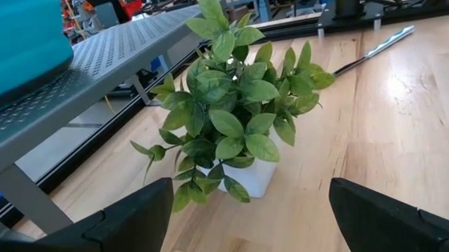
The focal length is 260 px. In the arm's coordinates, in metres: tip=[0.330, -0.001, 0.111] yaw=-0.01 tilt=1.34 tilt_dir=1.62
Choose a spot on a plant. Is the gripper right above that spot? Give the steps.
Plant: at (240, 85)
Spot straight below the gripper: below the image
Gap right in the image: about 0.000 m
Gap up in the image: about 0.092 m
Image right, in the arm's axes = (cos(yaw), sin(yaw)) = (cos(-0.01), sin(-0.01)) = (1.000, -0.010)
Image up, in the arm's axes = (-sin(yaw), cos(yaw)) = (0.010, 1.000)
Move = gap right * image right + gap up * image up = 0.000 * (1.000, -0.010) + 0.092 * (0.010, 1.000) = (0.001, 0.092) m
New position = tip + move = (0.330, -0.001) + (0.001, 0.092) = (0.331, 0.091) m
Length of the move = sqrt(0.001^2 + 0.092^2) = 0.092 m
Lined up (within 0.02 m)? 0.092 >= 0.02, so no
